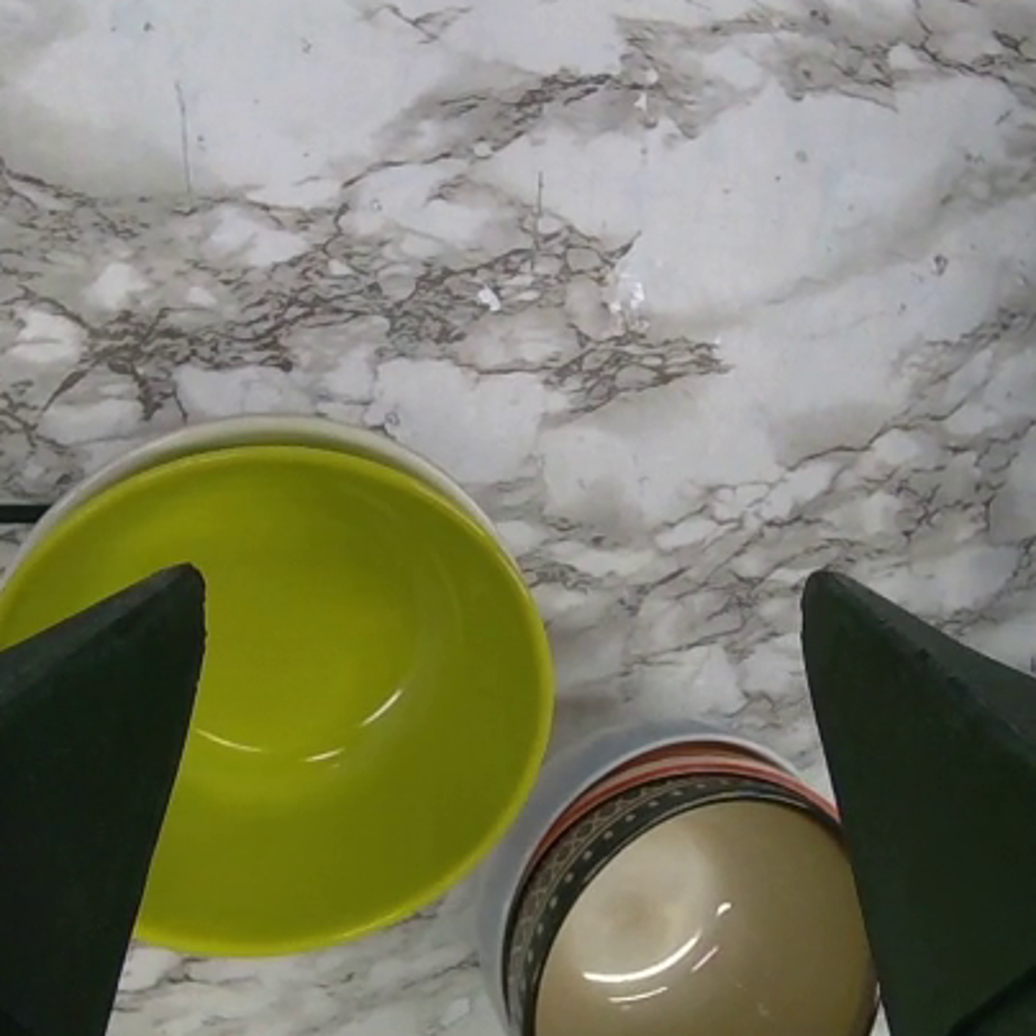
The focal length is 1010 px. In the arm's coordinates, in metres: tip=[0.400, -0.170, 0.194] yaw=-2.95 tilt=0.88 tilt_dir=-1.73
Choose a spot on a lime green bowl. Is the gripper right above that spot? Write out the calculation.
Lime green bowl: pixel (283, 698)
Going straight down, the gripper lands at: (374, 528)
Error right in the picture ≈ -0.018 m
Error up in the picture ≈ -0.044 m
Picture right, in the arm's axes = (cos(yaw), sin(yaw)) = (cos(-2.95), sin(-2.95)) = (-0.982, -0.190)
Picture up, in the arm's axes = (-sin(yaw), cos(yaw)) = (0.190, -0.982)
Move = error right * picture right + error up * picture up = -0.018 * (-0.982, -0.190) + (-0.044) * (0.190, -0.982) = (0.009, 0.047) m
Goal = tip + move = (0.400, -0.170) + (0.009, 0.047) = (0.409, -0.123) m
Distance to move = sqrt(0.009^2 + 0.047^2) = 0.048 m
Lined up (within 0.02 m)? 0.048 >= 0.02, so no
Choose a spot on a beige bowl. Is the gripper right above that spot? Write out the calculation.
Beige bowl: pixel (693, 929)
Going straight down, the gripper lands at: (374, 528)
Error right in the picture ≈ 0.113 m
Error up in the picture ≈ -0.142 m
Picture right, in the arm's axes = (cos(yaw), sin(yaw)) = (cos(-2.95), sin(-2.95)) = (-0.982, -0.190)
Picture up, in the arm's axes = (-sin(yaw), cos(yaw)) = (0.190, -0.982)
Move = error right * picture right + error up * picture up = 0.113 * (-0.982, -0.190) + (-0.142) * (0.190, -0.982) = (-0.138, 0.118) m
Goal = tip + move = (0.400, -0.170) + (-0.138, 0.118) = (0.262, -0.052) m
Distance to move = sqrt((-0.138)^2 + 0.118^2) = 0.182 m
Lined up (within 0.02 m)? 0.182 >= 0.02, so no
